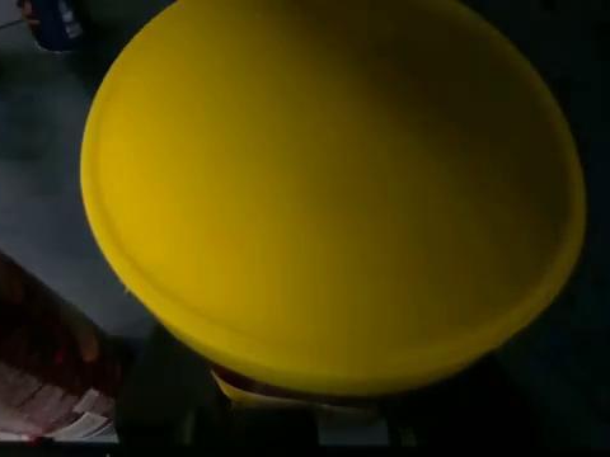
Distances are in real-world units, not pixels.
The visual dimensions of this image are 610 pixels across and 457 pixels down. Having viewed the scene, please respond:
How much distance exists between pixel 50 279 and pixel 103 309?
0.158ft

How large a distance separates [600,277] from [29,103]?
46.2 centimetres

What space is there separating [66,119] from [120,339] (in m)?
0.224

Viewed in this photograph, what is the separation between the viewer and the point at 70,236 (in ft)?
1.001

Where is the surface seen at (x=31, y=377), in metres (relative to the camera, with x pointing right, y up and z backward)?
(-0.104, -0.057, -0.148)

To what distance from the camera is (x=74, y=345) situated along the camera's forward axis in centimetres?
17.5

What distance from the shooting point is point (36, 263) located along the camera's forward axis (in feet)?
0.953

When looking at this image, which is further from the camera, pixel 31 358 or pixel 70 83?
pixel 70 83

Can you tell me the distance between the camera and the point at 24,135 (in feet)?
1.157

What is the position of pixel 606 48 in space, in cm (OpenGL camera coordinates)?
(11.7, 7.0, -17.5)

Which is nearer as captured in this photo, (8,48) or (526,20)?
(526,20)

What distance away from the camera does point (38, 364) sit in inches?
5.90

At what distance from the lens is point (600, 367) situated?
264mm

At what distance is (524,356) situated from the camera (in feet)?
0.965

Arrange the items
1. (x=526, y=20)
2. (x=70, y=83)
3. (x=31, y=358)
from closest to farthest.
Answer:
(x=31, y=358)
(x=526, y=20)
(x=70, y=83)

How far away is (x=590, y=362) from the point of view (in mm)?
268

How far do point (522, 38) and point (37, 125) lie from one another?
0.380m

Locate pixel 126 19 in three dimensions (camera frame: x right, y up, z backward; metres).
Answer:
(-0.201, 0.235, -0.449)

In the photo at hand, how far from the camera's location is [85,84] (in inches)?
15.49

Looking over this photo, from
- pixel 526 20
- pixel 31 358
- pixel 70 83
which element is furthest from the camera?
pixel 70 83

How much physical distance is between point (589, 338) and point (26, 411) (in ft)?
0.968
